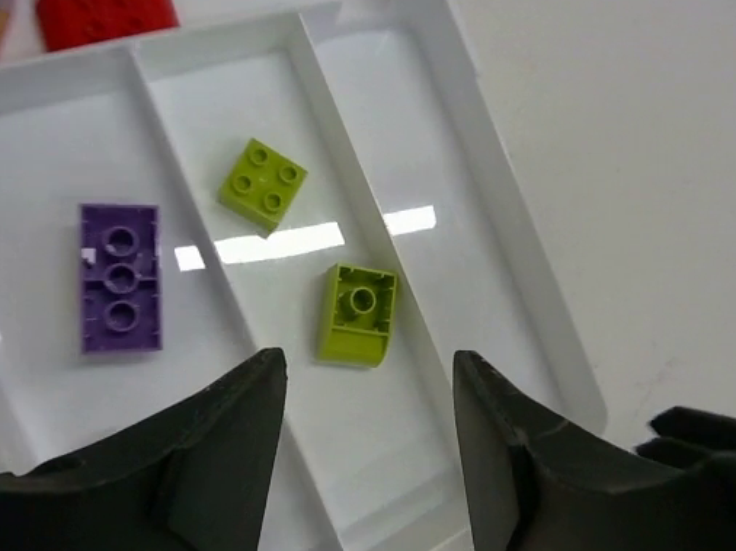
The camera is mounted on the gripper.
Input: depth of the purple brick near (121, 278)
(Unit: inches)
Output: roughly 9.8 inches
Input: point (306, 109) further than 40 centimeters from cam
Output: no
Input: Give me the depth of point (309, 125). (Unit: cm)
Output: roughly 30.7 centimeters
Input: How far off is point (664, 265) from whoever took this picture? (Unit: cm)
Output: roughly 38.0 centimeters
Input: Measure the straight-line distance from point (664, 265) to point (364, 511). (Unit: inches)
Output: roughly 10.2 inches
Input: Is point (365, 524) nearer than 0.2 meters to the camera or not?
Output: no
